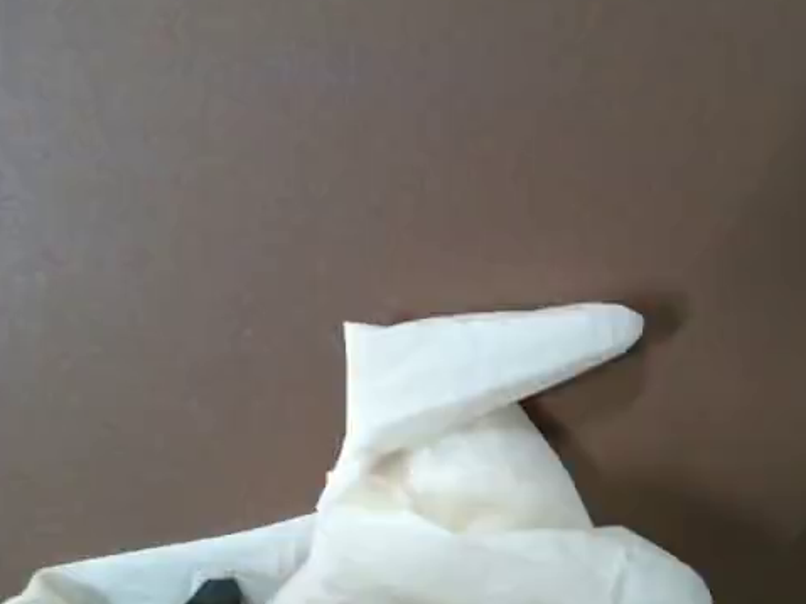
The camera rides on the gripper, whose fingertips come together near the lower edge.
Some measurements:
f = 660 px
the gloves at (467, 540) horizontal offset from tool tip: Right 0.3 inches.
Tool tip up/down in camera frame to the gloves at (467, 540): Up.
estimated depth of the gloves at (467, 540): 4.5 inches.
